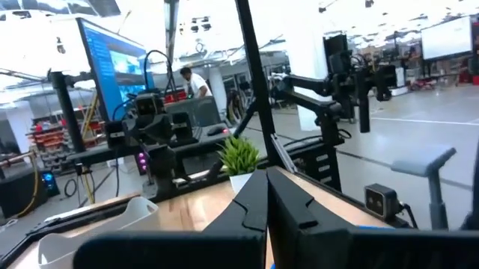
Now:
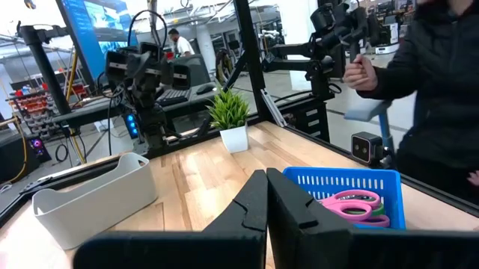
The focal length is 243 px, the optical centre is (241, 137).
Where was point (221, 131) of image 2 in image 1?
[231, 177]
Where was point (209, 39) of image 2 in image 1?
[221, 81]
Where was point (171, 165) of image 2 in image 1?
[179, 210]
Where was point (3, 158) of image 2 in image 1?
[14, 191]
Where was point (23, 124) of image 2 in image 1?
[38, 158]
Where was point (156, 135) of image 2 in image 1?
[166, 178]
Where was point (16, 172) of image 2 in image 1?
[24, 206]
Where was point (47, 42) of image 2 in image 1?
[72, 86]
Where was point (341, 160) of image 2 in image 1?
[355, 212]
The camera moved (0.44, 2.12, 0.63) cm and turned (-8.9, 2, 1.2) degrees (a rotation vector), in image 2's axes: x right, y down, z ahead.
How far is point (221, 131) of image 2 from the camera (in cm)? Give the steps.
Same point in image 1: (231, 177)
Lens distortion: small
Corrected for the turn = (231, 177) rotated by (8.9, -2, -1.2) degrees = (223, 139)
Parallax in y = 139 - 131 = 8 px, too small to triangulate
Depth by eye ≈ 59.6 cm
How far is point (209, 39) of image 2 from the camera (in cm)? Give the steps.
Same point in image 1: (221, 81)
Lens distortion: small
Corrected for the turn = (221, 81) rotated by (8.9, -2, -1.2) degrees = (210, 40)
Parallax in x = 210 - 209 = 1 px, too small to triangulate
Depth by eye ≈ 385.6 cm
